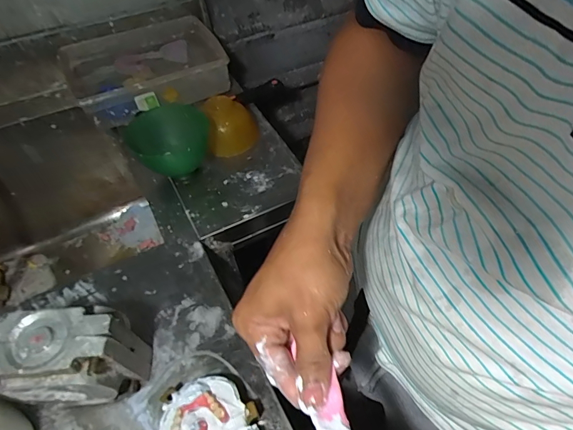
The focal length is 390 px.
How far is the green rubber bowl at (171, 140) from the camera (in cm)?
61.6
